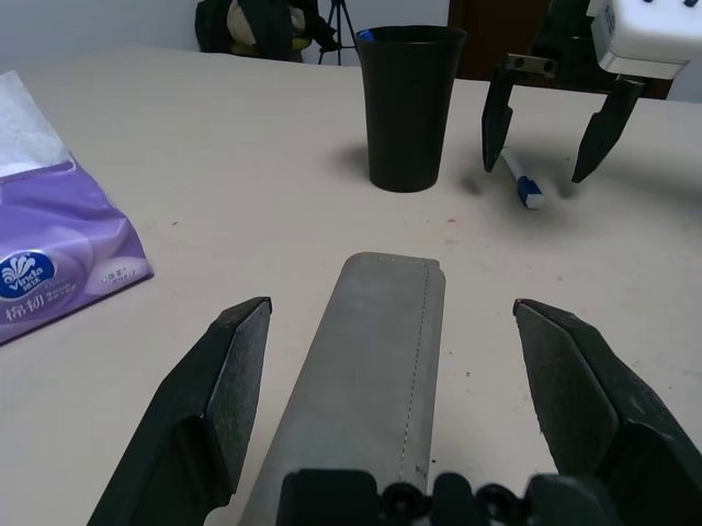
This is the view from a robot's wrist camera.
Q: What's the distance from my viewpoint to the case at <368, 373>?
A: I'd say 18.4 centimeters.
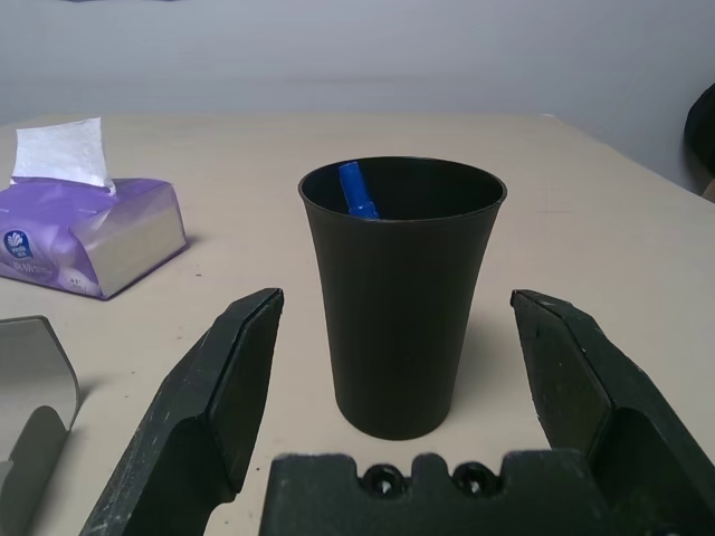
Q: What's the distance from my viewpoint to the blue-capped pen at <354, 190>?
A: I'd say 18.0 centimeters.
